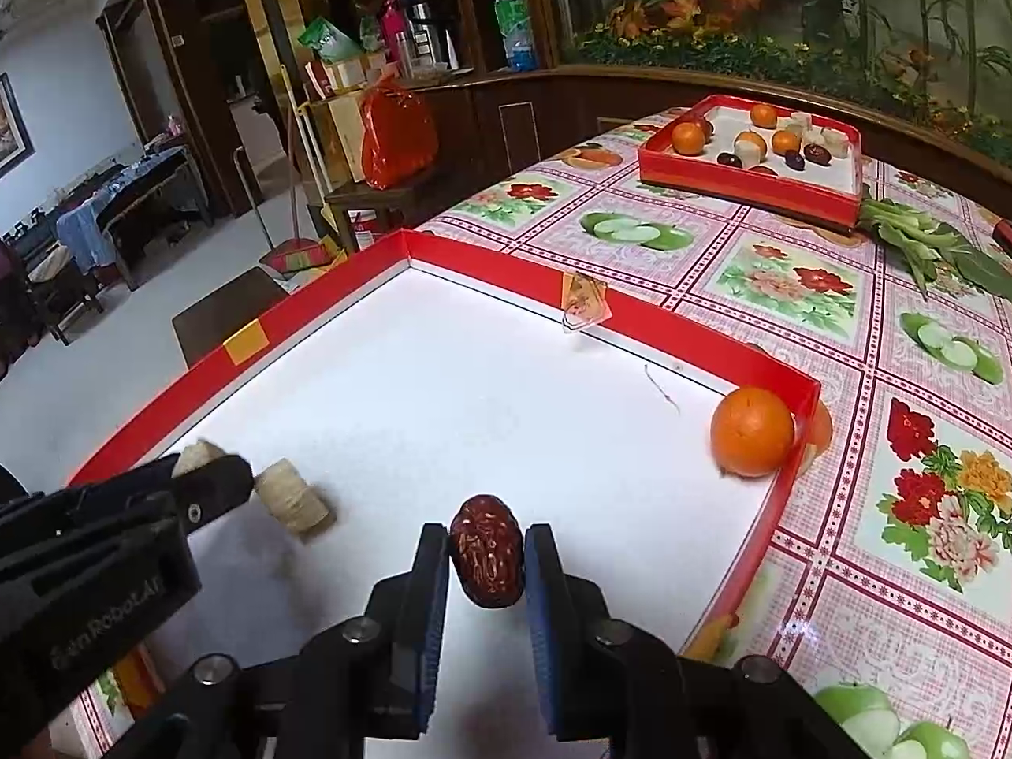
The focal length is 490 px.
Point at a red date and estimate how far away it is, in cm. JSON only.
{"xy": [486, 561], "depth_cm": 11.1}
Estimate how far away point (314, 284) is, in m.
0.251
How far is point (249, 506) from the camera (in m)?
0.183
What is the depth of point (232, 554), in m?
0.168
